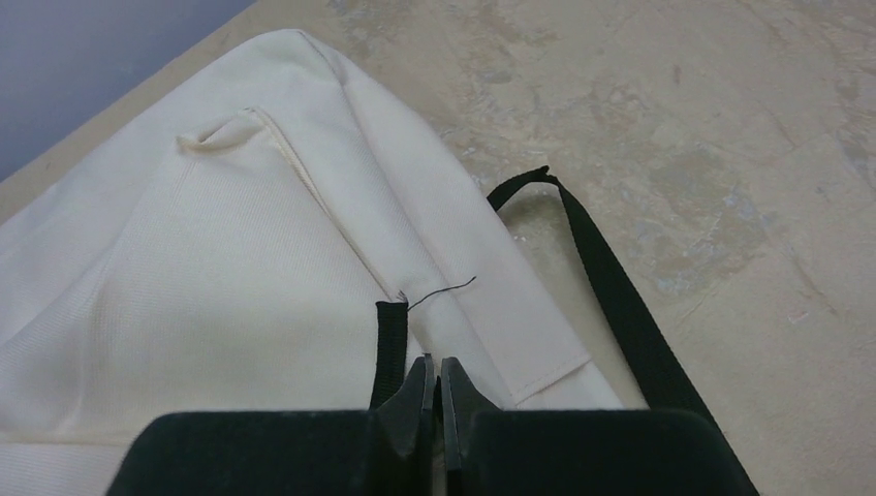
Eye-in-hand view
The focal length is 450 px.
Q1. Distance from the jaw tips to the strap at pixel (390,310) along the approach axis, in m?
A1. 0.026

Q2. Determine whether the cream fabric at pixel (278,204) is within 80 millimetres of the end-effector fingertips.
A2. no

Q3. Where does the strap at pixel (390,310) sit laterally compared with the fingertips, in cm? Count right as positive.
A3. -1.8

